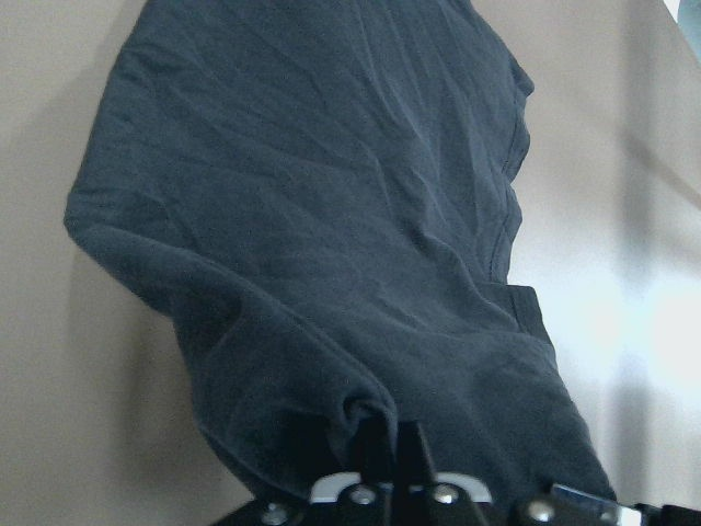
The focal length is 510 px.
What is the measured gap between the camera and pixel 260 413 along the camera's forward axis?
153 millimetres

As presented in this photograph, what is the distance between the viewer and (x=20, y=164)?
197mm

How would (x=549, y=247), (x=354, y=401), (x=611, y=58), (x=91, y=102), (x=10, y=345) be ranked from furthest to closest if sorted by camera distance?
(x=611, y=58)
(x=549, y=247)
(x=91, y=102)
(x=10, y=345)
(x=354, y=401)

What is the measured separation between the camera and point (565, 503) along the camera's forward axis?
4.05 inches

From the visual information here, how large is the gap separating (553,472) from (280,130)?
20.6cm

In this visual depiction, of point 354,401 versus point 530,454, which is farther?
point 530,454

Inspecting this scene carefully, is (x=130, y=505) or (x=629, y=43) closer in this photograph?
(x=130, y=505)

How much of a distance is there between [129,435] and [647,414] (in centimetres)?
56.9

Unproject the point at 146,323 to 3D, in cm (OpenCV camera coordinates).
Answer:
(-8.7, 2.5, 21.7)

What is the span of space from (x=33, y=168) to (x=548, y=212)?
1.420ft

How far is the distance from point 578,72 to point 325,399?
0.58m

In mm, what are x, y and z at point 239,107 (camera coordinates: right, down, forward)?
(-56, -80, 257)

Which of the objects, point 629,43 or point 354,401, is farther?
point 629,43

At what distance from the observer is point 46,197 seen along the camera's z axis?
0.659 ft

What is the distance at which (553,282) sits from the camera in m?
0.48

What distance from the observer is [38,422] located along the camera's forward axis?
0.18 meters

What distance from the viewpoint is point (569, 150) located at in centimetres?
54.3

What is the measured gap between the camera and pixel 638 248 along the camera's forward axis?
62.0 cm

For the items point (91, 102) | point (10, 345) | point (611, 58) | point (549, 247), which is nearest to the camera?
point (10, 345)

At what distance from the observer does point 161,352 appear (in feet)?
0.72

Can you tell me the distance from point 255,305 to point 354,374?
0.04 meters

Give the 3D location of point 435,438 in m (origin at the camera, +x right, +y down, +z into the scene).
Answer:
(0.029, 0.059, 0.175)

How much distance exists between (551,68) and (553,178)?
129 millimetres
